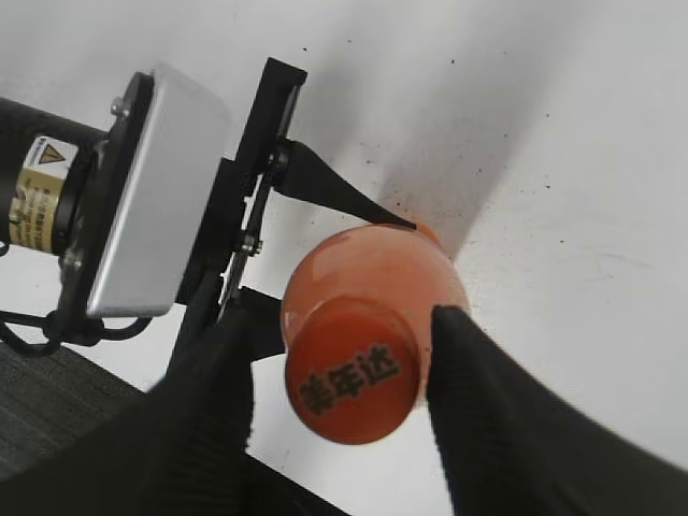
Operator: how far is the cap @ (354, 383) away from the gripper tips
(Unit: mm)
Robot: 13 millimetres
